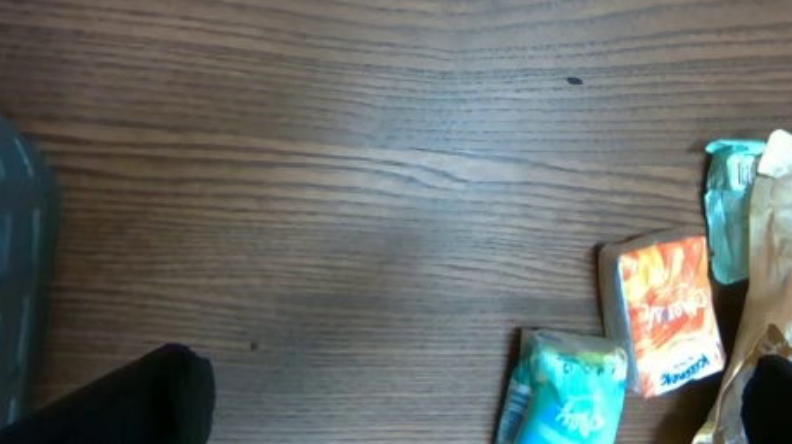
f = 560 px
Input: If you pan a magnifier upward starting at the photo's bottom edge, which of the orange packet near column 654, row 284 or the teal packet near column 566, row 393 does it pass over first?
Output: the teal packet
Input: If a rail moved the gripper sideways until it reached the teal packet near column 566, row 393, would it carry the gripper right or left in the camera image?
Output: right
Input: Moving sideways, through which edge could the orange packet near column 654, row 284 leave the frame after the shorter trip: left or right?
Output: right
Input: Should a planner that only sees the right half of the picture be able to grasp the teal packet near column 566, row 393?
Output: yes
